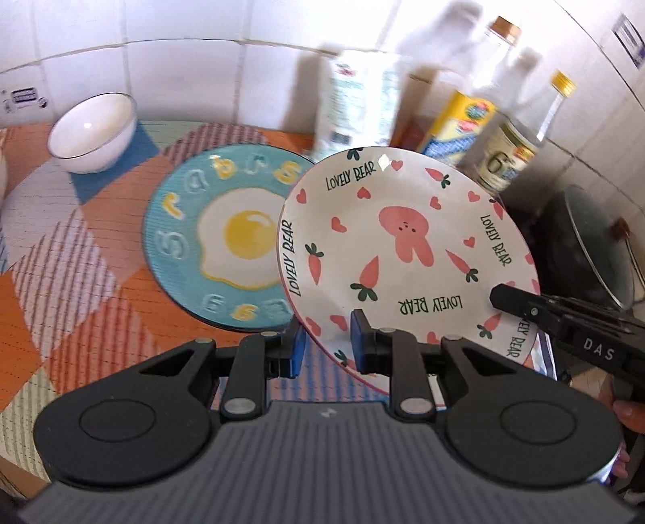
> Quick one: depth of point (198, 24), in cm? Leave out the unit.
22
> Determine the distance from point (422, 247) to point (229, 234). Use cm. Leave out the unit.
17
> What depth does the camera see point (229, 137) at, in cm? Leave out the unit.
35
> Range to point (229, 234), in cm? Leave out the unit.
27
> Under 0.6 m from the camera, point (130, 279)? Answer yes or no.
yes
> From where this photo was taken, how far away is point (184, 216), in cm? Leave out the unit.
25
